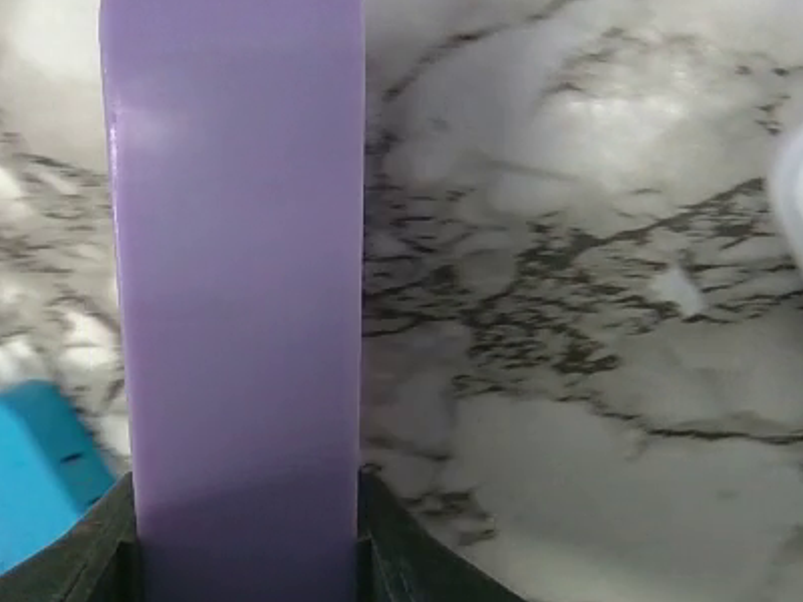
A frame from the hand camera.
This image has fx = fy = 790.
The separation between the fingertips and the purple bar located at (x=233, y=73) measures 3.2 inches.
